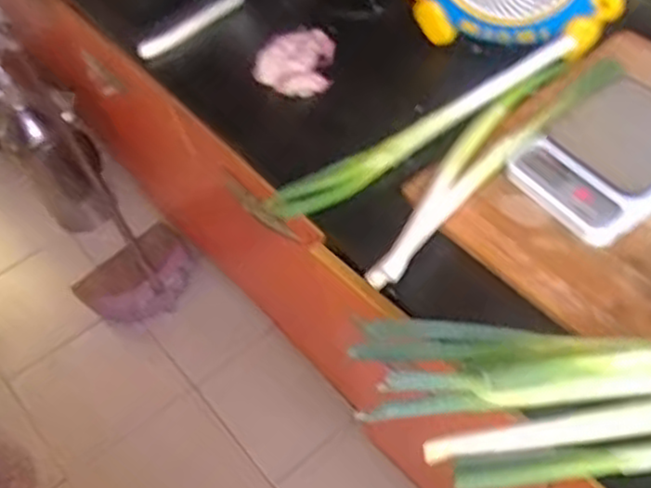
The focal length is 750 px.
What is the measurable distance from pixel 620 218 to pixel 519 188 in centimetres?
11.2

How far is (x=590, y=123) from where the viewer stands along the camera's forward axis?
79.3 cm

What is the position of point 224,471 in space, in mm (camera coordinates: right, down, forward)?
(-215, 491, 1633)

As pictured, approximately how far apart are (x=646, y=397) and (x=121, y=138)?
1.524 m

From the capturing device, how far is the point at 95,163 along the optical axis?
6.167ft

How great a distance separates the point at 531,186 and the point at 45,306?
1.576 metres

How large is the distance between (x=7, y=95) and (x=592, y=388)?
5.505ft

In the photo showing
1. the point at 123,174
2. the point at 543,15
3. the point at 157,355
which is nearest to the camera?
the point at 543,15

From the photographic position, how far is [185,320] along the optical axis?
1.739m

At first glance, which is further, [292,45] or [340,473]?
[340,473]

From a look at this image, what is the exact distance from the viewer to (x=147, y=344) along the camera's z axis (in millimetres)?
1734

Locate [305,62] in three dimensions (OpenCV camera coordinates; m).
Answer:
(-0.025, -0.236, 0.987)

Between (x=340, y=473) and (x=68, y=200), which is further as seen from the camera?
(x=68, y=200)

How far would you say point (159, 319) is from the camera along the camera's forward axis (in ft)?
5.752

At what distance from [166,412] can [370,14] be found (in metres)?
0.983

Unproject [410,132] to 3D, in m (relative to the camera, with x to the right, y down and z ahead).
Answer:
(0.099, -0.131, 0.870)

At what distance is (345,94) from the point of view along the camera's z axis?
3.809 ft

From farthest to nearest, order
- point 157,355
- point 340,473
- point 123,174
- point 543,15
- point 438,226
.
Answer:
point 123,174 → point 157,355 → point 340,473 → point 543,15 → point 438,226

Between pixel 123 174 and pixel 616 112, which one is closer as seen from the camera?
pixel 616 112

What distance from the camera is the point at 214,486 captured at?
1637 mm

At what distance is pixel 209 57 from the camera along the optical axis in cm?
111.5

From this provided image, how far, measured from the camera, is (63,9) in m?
1.556

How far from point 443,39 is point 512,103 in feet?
0.557
